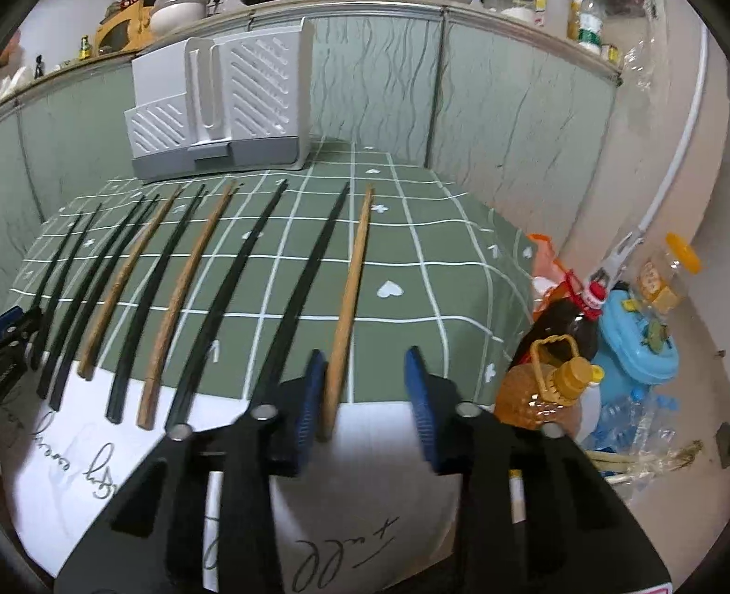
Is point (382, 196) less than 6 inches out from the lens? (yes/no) No.
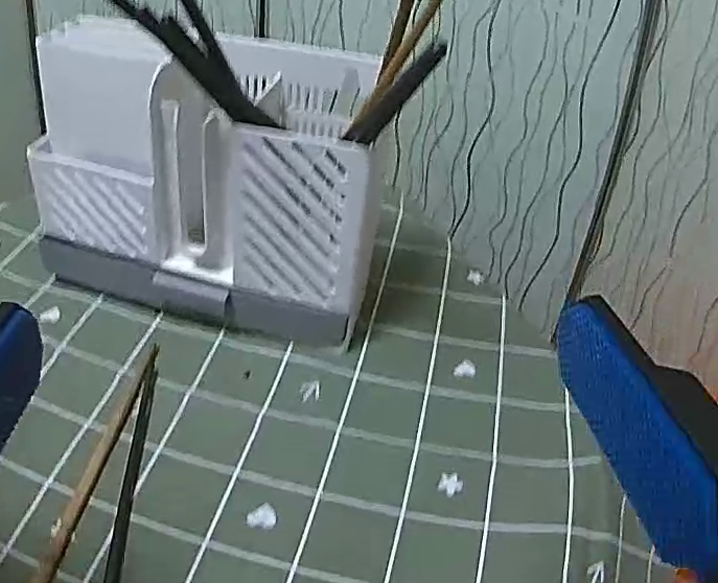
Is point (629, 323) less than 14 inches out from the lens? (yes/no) No.
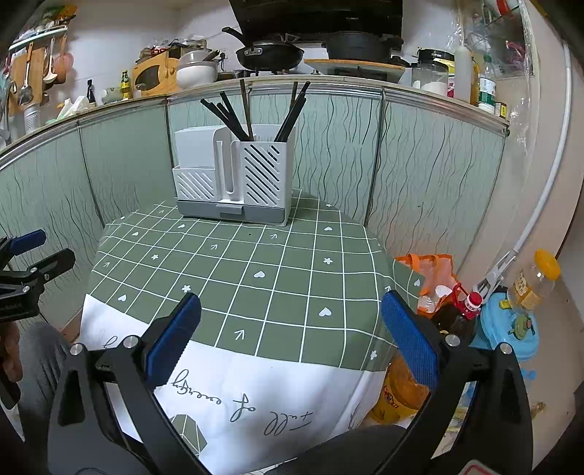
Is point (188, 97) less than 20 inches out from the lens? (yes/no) No.
